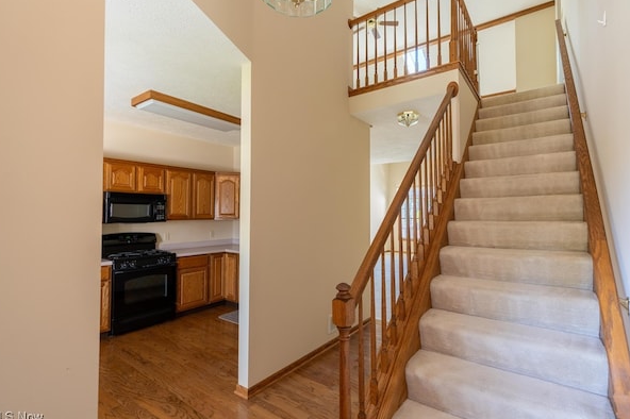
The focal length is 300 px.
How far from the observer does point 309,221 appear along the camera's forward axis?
2.85 metres

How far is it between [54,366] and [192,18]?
1775 millimetres

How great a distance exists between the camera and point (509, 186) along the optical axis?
253 centimetres

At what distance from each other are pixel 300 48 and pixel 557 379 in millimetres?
3011

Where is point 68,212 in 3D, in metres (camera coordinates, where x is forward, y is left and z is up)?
(0.87, 0.69, -0.01)

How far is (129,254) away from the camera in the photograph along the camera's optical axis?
3.75 m

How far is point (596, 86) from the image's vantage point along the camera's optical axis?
209cm

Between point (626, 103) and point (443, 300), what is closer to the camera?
point (626, 103)

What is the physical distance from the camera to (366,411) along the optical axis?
152cm

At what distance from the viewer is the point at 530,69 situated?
5.43 m

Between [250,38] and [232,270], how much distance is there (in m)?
3.25

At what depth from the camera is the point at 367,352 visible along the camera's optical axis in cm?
294

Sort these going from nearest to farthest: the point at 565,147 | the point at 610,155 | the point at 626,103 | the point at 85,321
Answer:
1. the point at 85,321
2. the point at 626,103
3. the point at 610,155
4. the point at 565,147

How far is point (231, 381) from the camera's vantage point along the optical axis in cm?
252

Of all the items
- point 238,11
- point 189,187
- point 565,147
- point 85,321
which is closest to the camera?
point 85,321

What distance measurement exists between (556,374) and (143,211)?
4297mm

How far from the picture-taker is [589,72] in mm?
2352

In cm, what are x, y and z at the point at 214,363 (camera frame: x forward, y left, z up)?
(282, 92, -141)

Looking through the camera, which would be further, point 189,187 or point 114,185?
point 189,187

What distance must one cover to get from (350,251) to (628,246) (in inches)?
93.2

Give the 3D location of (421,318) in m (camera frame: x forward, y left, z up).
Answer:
(1.91, -0.69, -0.69)

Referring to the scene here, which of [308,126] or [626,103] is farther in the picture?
[308,126]

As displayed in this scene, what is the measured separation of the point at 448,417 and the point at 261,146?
2.06 meters
